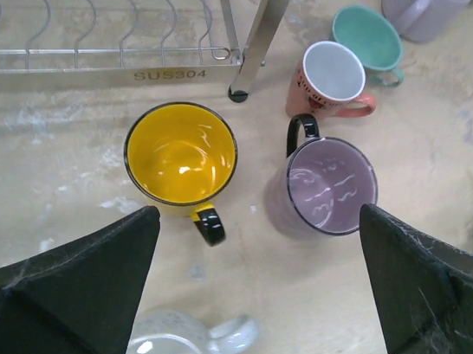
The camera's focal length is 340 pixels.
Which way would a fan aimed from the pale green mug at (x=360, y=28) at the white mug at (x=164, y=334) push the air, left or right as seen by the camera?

left

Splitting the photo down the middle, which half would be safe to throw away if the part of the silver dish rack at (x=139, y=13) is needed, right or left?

right

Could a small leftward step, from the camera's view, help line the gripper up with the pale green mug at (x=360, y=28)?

no

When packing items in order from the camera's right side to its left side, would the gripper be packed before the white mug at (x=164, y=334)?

yes

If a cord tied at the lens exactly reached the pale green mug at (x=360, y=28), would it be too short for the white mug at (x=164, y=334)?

no

